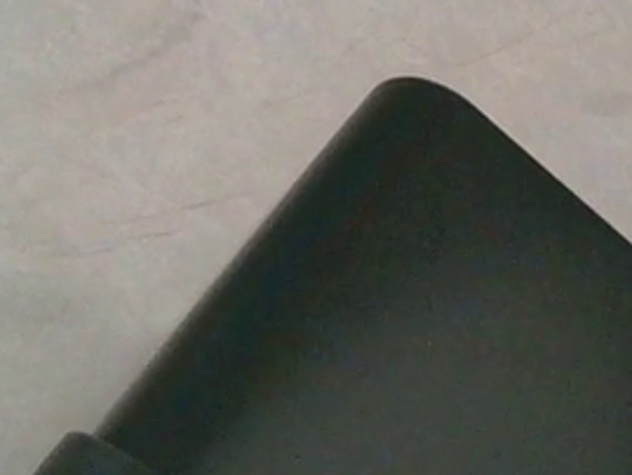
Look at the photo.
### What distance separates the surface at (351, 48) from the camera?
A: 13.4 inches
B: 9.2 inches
A: 13.4 inches

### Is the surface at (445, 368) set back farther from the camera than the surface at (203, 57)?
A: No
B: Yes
A: No

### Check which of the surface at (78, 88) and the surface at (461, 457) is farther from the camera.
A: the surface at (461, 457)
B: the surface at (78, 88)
B: the surface at (78, 88)

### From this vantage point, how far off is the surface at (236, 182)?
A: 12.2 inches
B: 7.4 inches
A: 12.2 inches

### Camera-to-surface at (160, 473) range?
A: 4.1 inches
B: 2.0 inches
A: 4.1 inches

